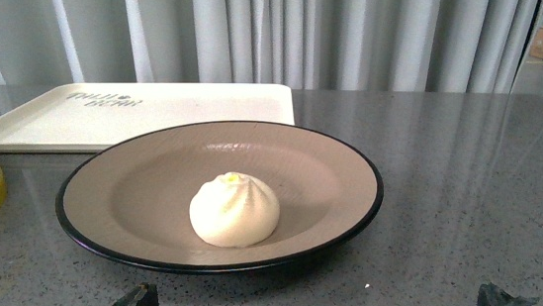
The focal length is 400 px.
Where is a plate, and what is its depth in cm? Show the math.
Location: (122, 206)
Opposite edges: (56, 212), (381, 181)
Apparent size = √((381 - 56)² + (212 - 181)²) = 326 px
Physical size ≈ 21.2 cm
Distance from the camera = focal length · physical size / apparent size = 400 · 21.2 / 326 = 26.0 cm
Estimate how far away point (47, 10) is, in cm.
66.8
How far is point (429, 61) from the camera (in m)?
0.688
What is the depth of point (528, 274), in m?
0.266
